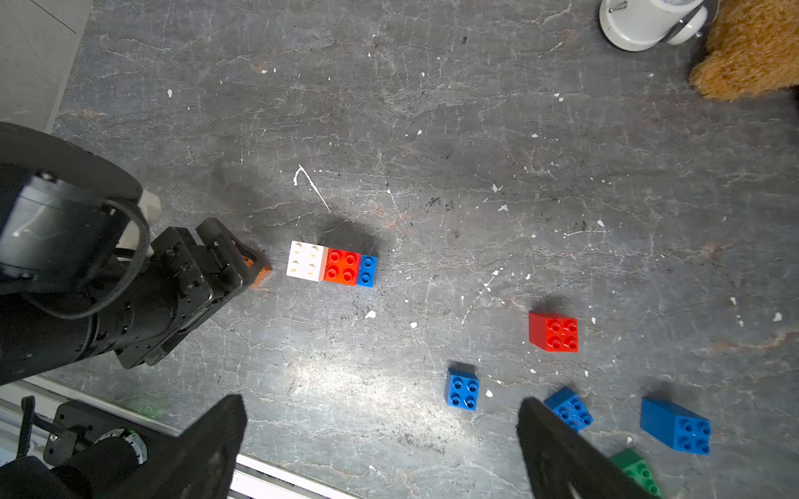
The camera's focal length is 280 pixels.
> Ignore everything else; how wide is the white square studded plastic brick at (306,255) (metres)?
0.035 m
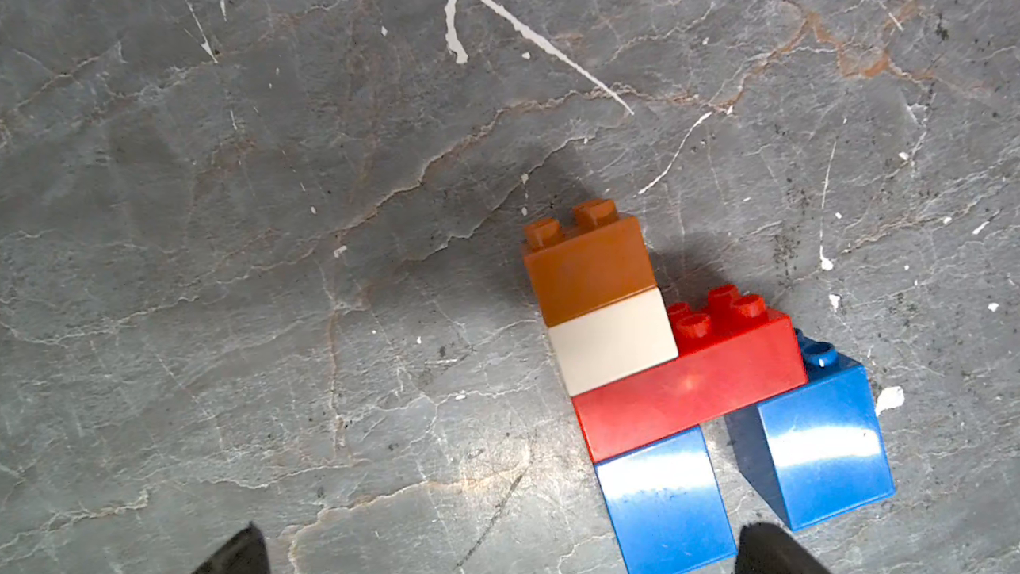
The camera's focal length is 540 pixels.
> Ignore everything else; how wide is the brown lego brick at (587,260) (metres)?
0.021 m
